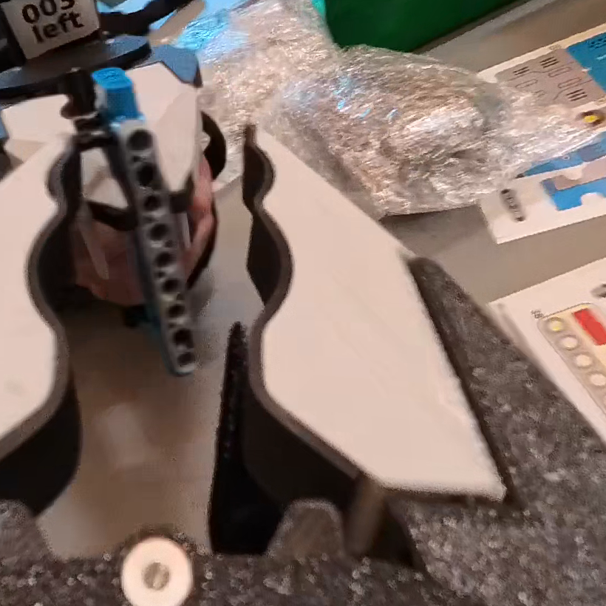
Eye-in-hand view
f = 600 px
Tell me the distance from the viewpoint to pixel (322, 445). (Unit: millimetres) 72 mm
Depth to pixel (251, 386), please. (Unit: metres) 0.076 m
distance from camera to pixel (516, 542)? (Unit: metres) 0.069 m
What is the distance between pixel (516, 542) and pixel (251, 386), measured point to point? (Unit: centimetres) 3.0 cm
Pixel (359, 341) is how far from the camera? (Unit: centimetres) 8.5 cm
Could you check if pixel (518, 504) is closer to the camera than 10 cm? Yes
